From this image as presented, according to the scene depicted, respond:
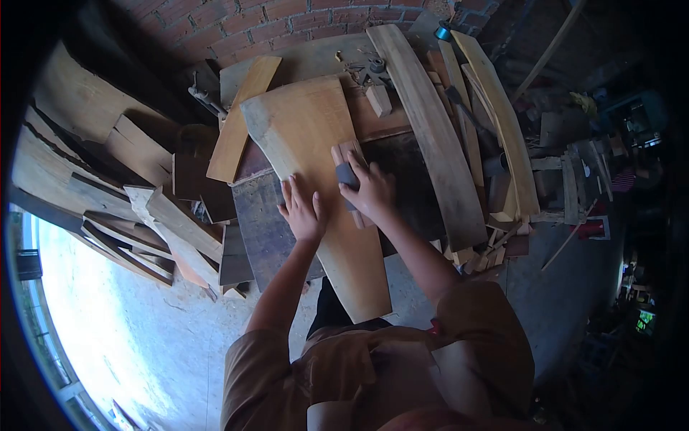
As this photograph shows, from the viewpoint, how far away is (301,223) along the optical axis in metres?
0.44

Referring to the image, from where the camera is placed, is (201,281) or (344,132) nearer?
(344,132)

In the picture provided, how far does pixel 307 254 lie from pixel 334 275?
0.10m

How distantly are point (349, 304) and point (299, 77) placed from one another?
0.62m

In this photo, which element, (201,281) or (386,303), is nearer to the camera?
(386,303)

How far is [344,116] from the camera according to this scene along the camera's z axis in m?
0.48

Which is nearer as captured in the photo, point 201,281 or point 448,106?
point 448,106

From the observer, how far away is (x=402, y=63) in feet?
1.54

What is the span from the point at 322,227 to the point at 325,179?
0.11 metres

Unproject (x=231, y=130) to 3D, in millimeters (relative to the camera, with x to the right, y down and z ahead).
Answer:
(-287, -213, 466)

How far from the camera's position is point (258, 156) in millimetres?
487

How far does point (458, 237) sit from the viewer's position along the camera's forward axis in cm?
46.5

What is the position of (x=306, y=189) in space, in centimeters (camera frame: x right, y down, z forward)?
(-8.6, -5.6, 45.9)

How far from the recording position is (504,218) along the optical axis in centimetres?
46.3

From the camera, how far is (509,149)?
0.43 meters

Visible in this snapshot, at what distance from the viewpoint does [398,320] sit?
1.26 meters

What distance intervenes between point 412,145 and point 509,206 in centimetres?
30.5

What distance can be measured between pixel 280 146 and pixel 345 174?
0.17 metres

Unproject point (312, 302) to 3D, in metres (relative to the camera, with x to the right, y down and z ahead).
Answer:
(-0.204, 0.516, 1.247)

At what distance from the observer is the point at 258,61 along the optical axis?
1.546 ft

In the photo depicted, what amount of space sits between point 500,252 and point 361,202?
1387mm
